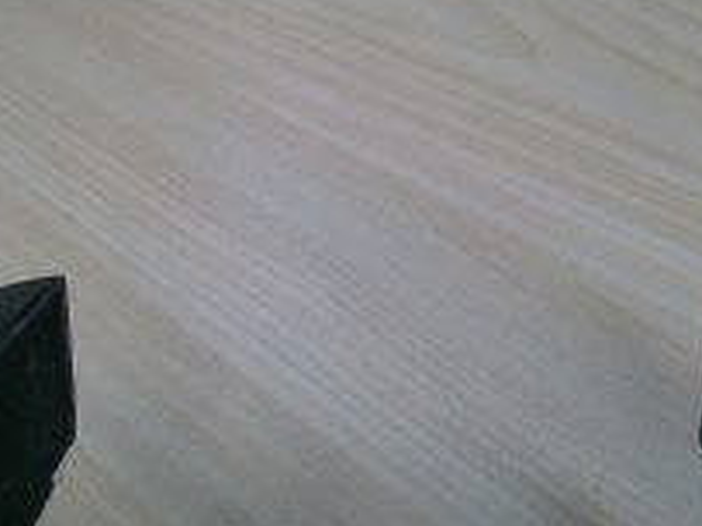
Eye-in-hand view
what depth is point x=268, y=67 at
About 178 mm.
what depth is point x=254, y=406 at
About 132 mm.
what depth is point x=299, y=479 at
About 125 mm.
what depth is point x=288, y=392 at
About 133 mm.
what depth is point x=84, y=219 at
About 154 mm.
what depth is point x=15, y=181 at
About 160 mm.
